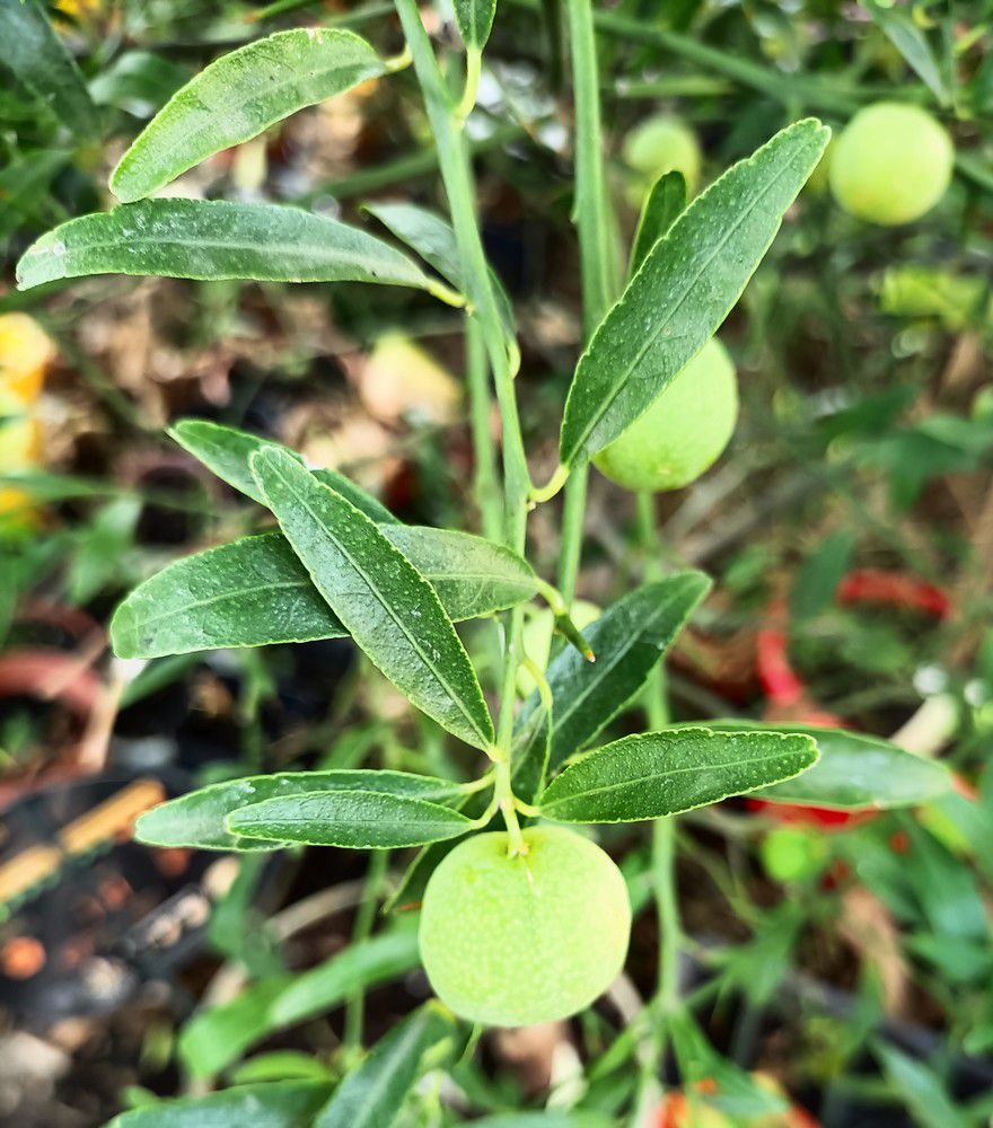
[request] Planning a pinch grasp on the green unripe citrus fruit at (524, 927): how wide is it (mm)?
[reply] It measures about 31 mm.
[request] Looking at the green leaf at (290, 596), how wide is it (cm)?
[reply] It's about 1.5 cm across.
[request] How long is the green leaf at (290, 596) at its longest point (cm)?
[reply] around 5.8 cm
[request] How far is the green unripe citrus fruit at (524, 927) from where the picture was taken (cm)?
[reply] I'd estimate 21.8 cm.
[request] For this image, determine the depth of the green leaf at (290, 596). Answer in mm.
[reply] It's roughly 215 mm from the lens.
